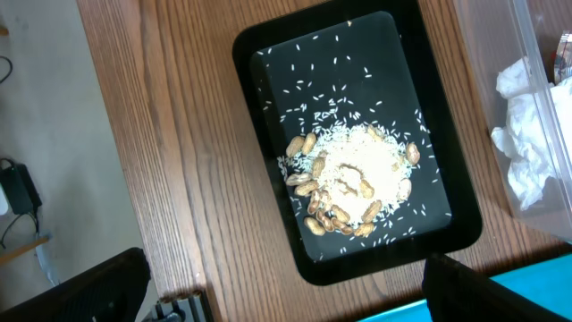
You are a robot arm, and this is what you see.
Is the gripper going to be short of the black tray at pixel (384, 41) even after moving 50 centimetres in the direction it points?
No.

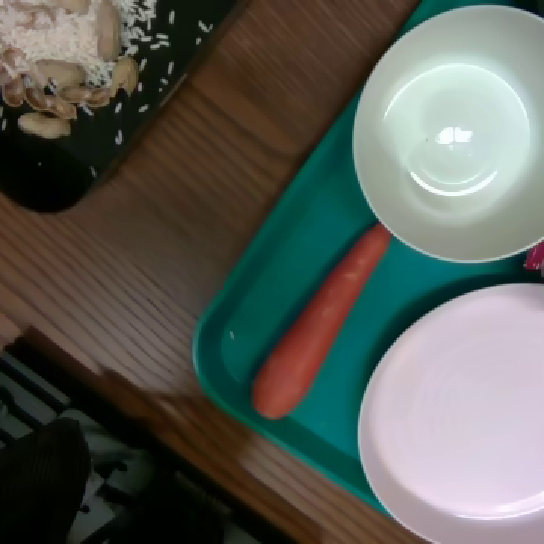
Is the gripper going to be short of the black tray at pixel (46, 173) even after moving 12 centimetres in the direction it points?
Yes.

